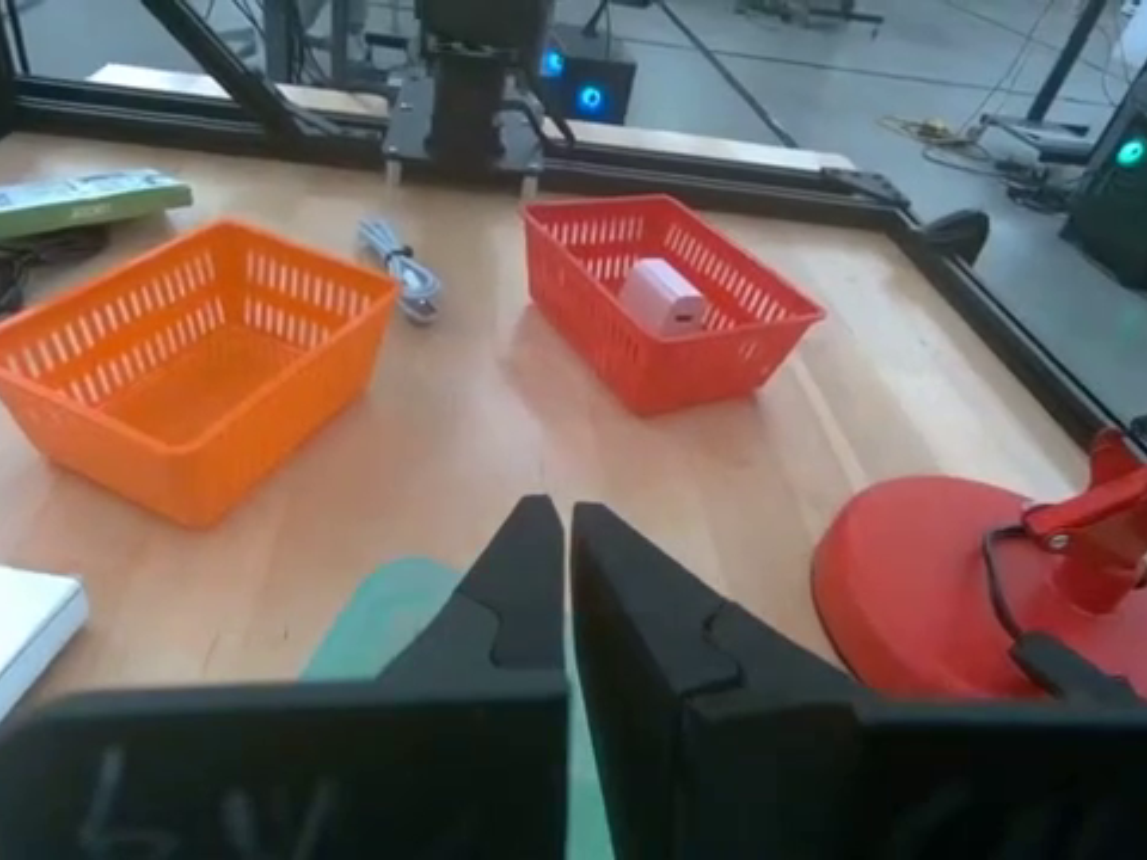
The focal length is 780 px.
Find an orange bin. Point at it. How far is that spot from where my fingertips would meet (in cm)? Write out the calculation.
Where the fingertips would meet: pixel (582, 559), depth ≈ 10.9 cm
Orange bin: pixel (178, 371), depth ≈ 38.6 cm
Forward = object depth - fingertip depth = 38.6 - 10.9 = 27.7 cm
Right of the fingertips ≈ -17.4 cm
Down from the fingertips ≈ -4.6 cm
Distance = √(forward² + right² + down²) = √(27.7² + (-17.4)² + (-4.6)²) = 33.0 cm
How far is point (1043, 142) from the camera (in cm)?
358.7
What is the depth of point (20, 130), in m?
0.590
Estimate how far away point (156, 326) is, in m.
0.374
